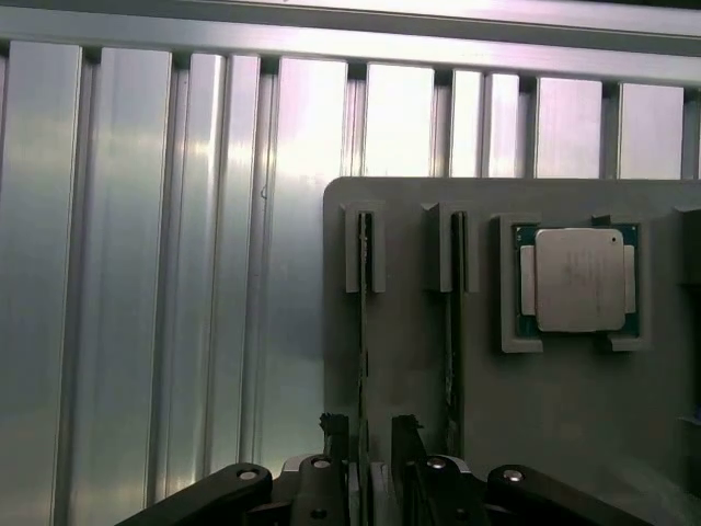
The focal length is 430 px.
**What's the z-distance of the square metal-lidded processor at 577,279 from the camera? Answer in a sentence.**
The scene depth at the square metal-lidded processor at 577,279 is 0.18 m.

**Of the two, point 92,252 and the ram at 363,329, which one is farther back? Answer in a sentence.**
When point 92,252 and the ram at 363,329 are compared by camera distance, the farther is point 92,252.

**Range to the ribbed aluminium table at 131,273? Answer in a sentence.**
In this image, the depth of the ribbed aluminium table at 131,273 is roughly 0.19 m.

**Calculate the distance from point 112,415 to the ribbed aluminium table at 131,273. Answer in a sentence.**
The distance separating point 112,415 and the ribbed aluminium table at 131,273 is roughly 0.06 m.

**Can you tell how far the grey holder plate at 410,351 is from the camera? Answer in a sentence.**
The range from the camera to the grey holder plate at 410,351 is 0.19 m.

**How far is it from the ram at 363,329 over to the square metal-lidded processor at 577,279? Answer in a sentence.**
The ram at 363,329 and the square metal-lidded processor at 577,279 sit about 0.09 m from each other.

